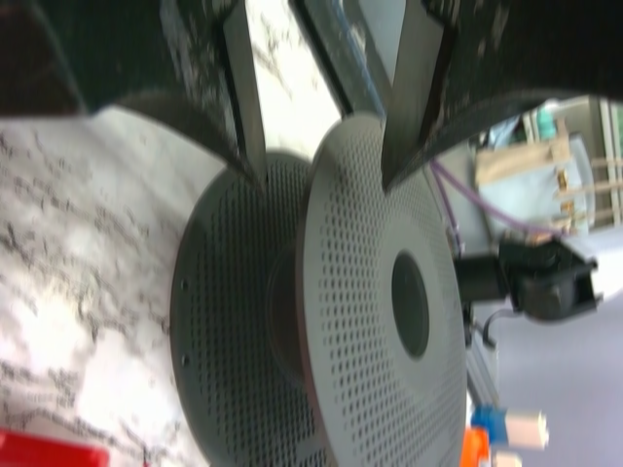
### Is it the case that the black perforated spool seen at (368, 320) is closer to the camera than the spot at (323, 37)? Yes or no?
Yes

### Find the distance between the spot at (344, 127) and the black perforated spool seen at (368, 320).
81 millimetres

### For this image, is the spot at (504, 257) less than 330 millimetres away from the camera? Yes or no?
No

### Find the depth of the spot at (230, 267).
179 millimetres

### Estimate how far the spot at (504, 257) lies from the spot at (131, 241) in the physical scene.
419 millimetres

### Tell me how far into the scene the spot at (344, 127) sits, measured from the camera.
163 millimetres

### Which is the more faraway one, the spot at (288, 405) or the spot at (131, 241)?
The spot at (288, 405)

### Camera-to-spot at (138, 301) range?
142 millimetres

